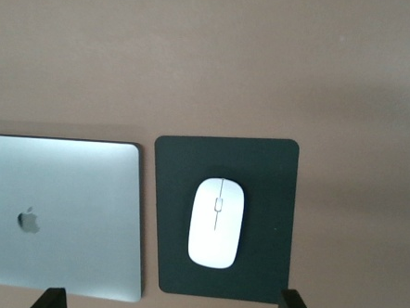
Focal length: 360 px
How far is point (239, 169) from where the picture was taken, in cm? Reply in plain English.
The camera sees point (239, 169) at a depth of 41.3 centimeters.
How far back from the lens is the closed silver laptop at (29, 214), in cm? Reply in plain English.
From the viewpoint of this photo, the closed silver laptop at (29, 214) is 45.2 centimeters away.
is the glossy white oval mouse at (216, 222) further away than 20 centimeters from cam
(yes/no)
yes
